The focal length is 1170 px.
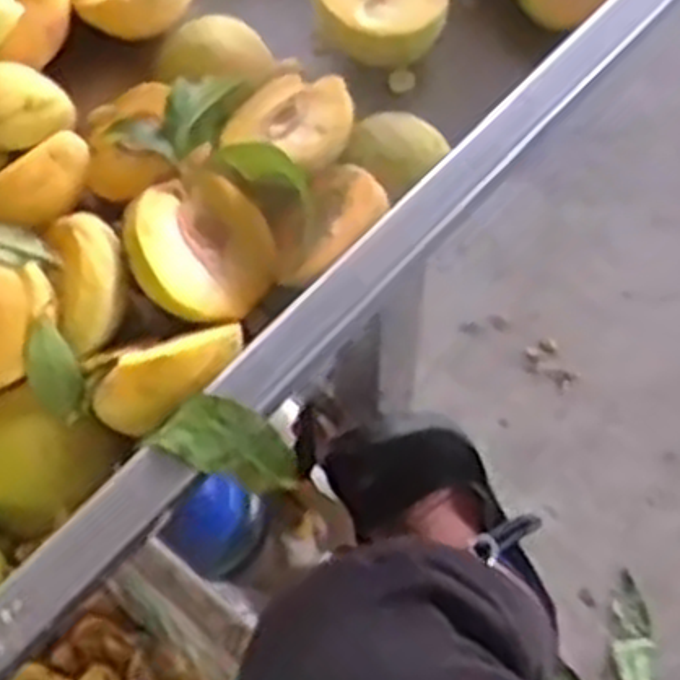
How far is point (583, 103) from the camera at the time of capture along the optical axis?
1.053m

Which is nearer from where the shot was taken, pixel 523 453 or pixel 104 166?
pixel 104 166

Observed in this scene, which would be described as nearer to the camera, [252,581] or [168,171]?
[168,171]

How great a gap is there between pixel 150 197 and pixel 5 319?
83 millimetres

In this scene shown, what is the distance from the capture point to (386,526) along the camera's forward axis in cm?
76.2

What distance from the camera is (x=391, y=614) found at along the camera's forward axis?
44.1cm

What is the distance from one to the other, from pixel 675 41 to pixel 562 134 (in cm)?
19.9

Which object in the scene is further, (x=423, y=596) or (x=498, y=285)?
(x=498, y=285)

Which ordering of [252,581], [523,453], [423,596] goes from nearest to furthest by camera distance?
[423,596], [252,581], [523,453]

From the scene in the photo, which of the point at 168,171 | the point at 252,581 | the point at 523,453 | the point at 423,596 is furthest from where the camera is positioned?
the point at 523,453

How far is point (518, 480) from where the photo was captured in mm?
921

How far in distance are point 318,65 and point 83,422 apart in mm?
229

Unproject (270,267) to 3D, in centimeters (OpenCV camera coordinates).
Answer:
(-3.0, -3.1, 50.4)

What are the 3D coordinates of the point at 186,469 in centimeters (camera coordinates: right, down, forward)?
(-5.6, 4.6, 43.3)

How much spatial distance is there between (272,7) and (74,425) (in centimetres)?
26.5

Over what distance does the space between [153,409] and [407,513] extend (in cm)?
33.9

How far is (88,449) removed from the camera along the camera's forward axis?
0.462m

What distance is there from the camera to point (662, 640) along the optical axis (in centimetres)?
86.3

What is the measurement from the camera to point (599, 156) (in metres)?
1.040

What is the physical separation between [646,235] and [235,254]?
2.017 ft

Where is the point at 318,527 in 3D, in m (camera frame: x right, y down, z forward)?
(-0.015, 0.132, 0.853)

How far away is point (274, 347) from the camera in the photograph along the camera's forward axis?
0.443 m

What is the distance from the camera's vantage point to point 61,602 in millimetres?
415
